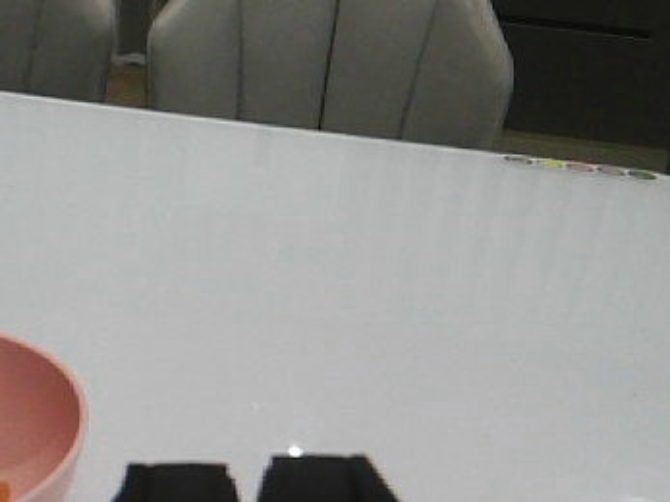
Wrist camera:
Input: Camera-to-point at (470, 224) range? A rough figure will do. Tell me briefly.
Output: Around 74 centimetres.
Input: distance from camera to the point at (273, 132)? A rough figure will do. Tell me briefly.
Output: Maybe 90 centimetres.
Input: Next: the point at (41, 437) or the point at (400, 419), which is closer to the camera? Tell me briefly.
Output: It's the point at (41, 437).
Input: distance from camera to the point at (354, 306)? A rough figure will do. Tell me briefly.
Output: About 59 centimetres.
Input: Between the point at (209, 116) and the point at (493, 334), which is at greater depth? Tell me briefly.
Output: It's the point at (209, 116).
Input: In the actual world, the point at (470, 224) is how far from the point at (273, 132)? A rough figure will do. Tell me briefly.
Output: The distance is about 24 centimetres.
